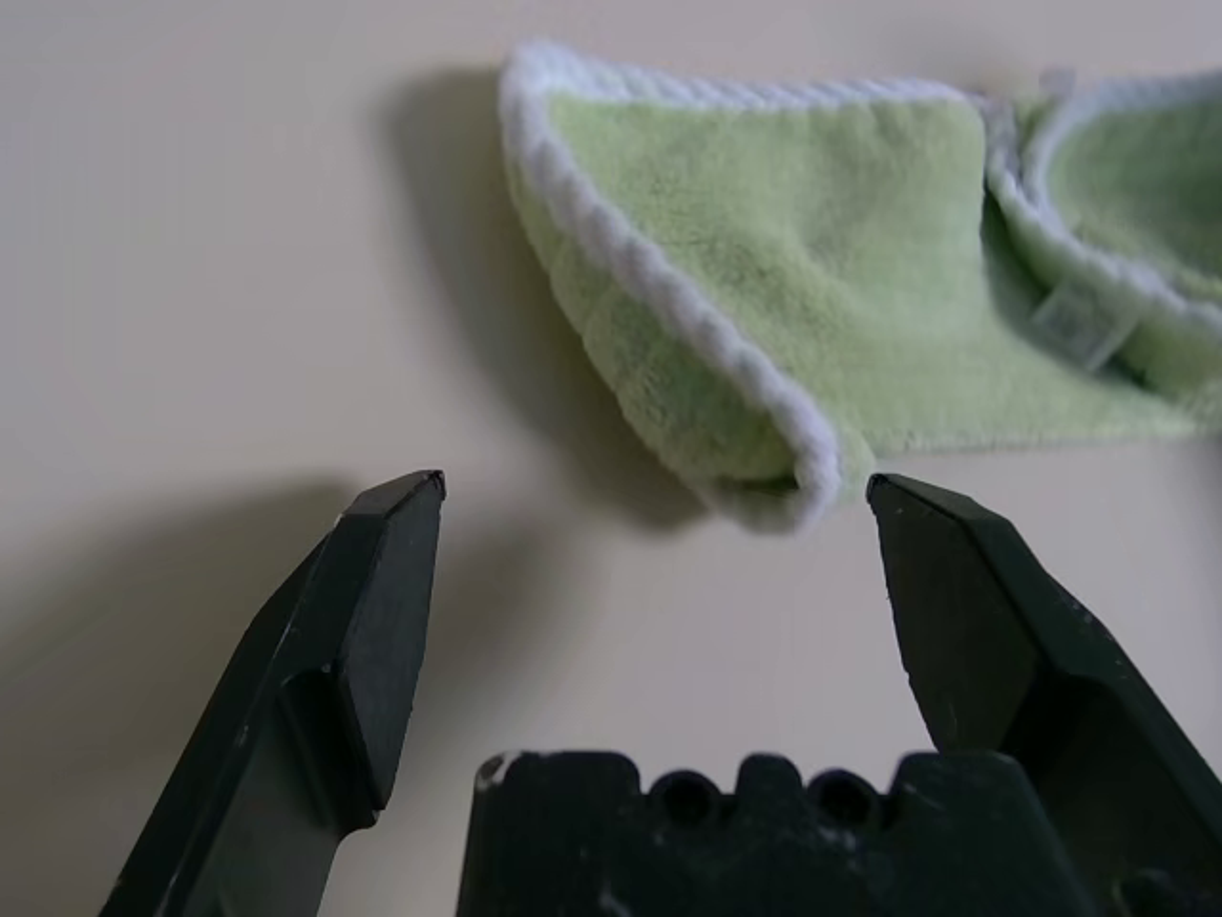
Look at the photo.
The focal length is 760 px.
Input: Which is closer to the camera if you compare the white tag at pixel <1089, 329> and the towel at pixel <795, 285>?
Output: towel
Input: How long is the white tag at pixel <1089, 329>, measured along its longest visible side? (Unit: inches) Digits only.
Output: 1.0
